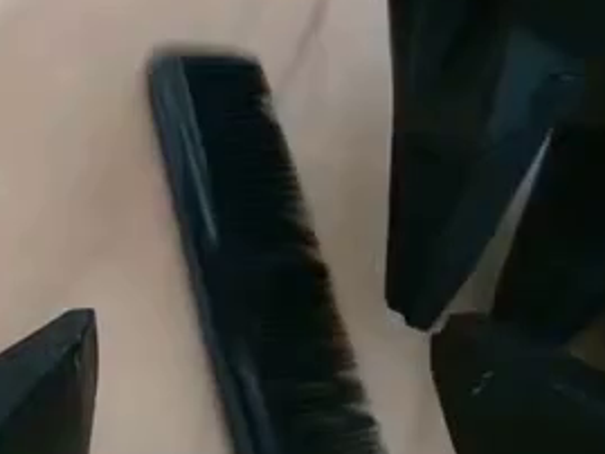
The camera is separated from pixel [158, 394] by 0.132 m.
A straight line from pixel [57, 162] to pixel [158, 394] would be 0.053 m long.
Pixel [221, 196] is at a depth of 0.154 m.
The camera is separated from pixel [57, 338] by 0.091 m.
